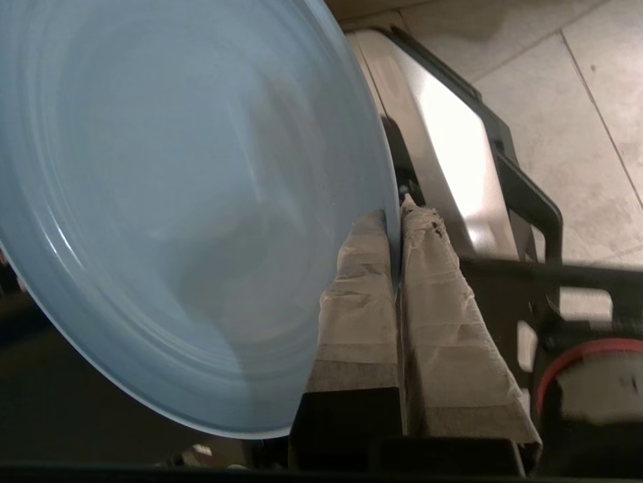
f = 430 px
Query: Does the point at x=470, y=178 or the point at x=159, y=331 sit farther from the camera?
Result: The point at x=470, y=178.
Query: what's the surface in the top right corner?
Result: a beige tiled floor
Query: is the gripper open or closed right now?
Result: it's closed, with the two taped fingers pinching the rim of the dish.
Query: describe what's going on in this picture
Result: a gripper with tape-wrapped fingers has hold of the edge of a round, light blue dish. behind it there's a shiny metallic object with black parts, and a beige tiled floor shows in the top right. the lower part of the view is mostly dark, with something red and curved at the right edge.
